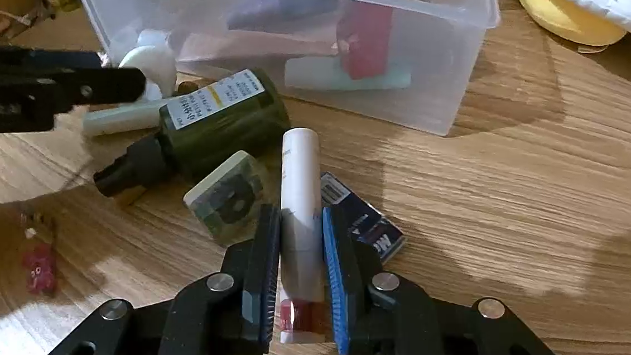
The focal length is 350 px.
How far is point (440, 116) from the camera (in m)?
0.16
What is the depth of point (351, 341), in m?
0.06
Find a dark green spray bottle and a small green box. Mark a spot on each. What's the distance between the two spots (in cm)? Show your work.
Dark green spray bottle: pixel (220, 124), depth ≈ 14.3 cm
Small green box: pixel (228, 199), depth ≈ 13.6 cm
Gap across the image ≈ 3.1 cm
Depth gap = 14.3 - 13.6 = 0.7 cm
Straight-line distance = sqrt(gap across the image^2 + depth gap^2) = sqrt(3.1^2 + 0.7^2) = 3.2 cm
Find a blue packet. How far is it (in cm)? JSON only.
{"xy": [367, 227], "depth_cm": 13.4}
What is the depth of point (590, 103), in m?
0.17
